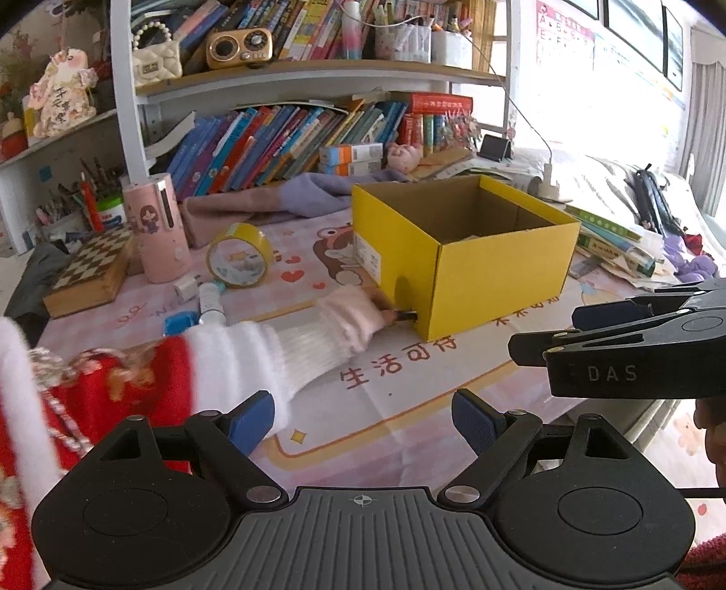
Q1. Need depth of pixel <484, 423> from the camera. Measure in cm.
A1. 10.4 centimeters from the camera.

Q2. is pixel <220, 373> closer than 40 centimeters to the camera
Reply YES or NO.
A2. YES

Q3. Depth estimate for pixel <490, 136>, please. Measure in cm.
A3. Estimated at 79.6 centimeters.

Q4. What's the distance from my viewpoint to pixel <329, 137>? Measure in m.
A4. Somewhere near 0.740 meters.

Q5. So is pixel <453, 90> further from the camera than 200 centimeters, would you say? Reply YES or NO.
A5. NO

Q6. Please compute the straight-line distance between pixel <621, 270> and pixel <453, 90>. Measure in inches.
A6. Somewhere around 33.3 inches.

